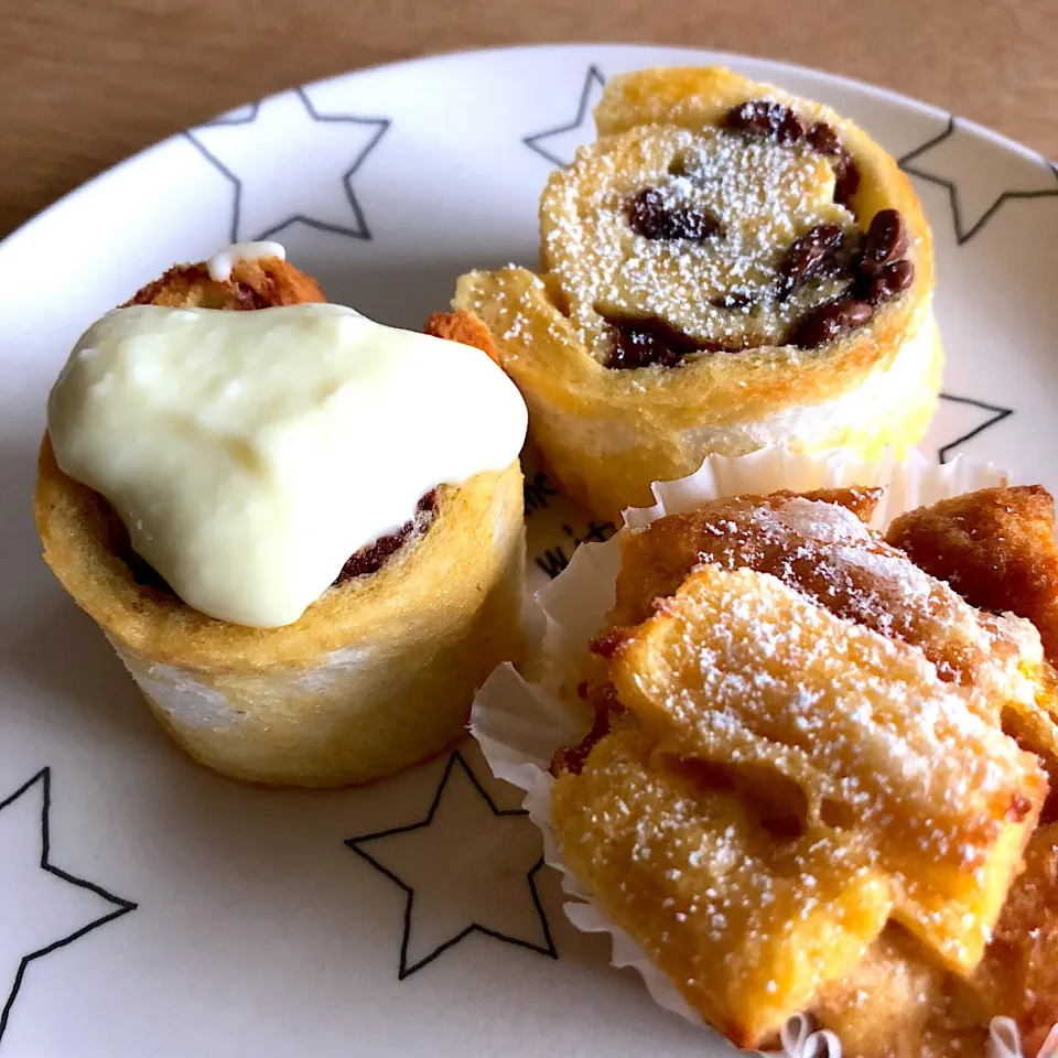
Which is the closer of the two, the chocolate chip roll at (718, 290) or the white cream topping at (272, 440)? Answer: the white cream topping
How far does the camera sit from the baked pastry at (285, 521)? Answer: 19.4 cm
which is nearer, the spot at pixel (0, 104) or the spot at pixel (261, 646) Answer: the spot at pixel (261, 646)
